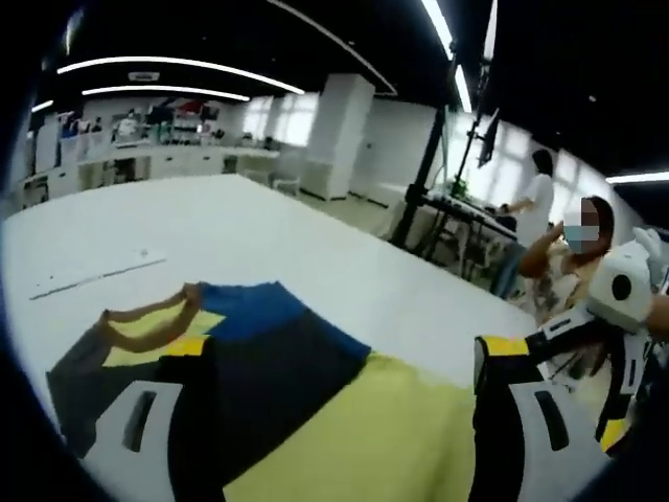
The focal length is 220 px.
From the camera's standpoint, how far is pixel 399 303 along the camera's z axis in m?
0.31

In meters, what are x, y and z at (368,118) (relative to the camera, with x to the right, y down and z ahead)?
(0.572, -2.925, 4.524)

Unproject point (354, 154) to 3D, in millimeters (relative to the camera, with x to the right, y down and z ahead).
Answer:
(232, -1895, 4359)

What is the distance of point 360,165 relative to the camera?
4.85 m

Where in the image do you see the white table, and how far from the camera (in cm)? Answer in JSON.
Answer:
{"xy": [209, 225], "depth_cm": 38.5}

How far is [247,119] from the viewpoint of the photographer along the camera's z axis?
17.518ft

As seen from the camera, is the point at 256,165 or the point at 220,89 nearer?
the point at 256,165

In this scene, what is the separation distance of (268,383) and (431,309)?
25.9cm

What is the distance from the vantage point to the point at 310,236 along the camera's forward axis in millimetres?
456

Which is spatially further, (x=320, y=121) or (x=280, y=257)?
(x=320, y=121)

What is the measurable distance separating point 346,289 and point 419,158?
14.801 ft

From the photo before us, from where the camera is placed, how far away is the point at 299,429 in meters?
0.12

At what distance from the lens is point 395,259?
0.46m

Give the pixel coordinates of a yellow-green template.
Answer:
(366,439)

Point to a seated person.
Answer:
(570,272)

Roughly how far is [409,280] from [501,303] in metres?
0.23

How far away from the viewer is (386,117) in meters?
4.31

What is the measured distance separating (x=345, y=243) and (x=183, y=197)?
467 mm

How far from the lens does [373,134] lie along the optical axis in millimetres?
4540

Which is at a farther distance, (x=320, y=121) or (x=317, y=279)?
(x=320, y=121)
